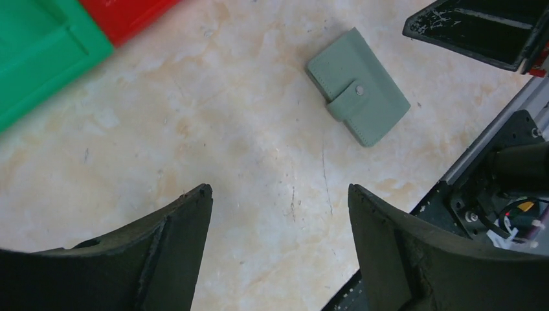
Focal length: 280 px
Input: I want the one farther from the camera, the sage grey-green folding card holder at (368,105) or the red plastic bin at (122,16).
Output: The sage grey-green folding card holder.
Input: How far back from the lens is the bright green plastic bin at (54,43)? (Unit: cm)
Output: Roughly 16.8 cm.
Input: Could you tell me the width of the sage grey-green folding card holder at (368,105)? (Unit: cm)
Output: Roughly 10.4 cm.
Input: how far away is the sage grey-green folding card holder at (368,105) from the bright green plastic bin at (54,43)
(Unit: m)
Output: Roughly 0.256 m.
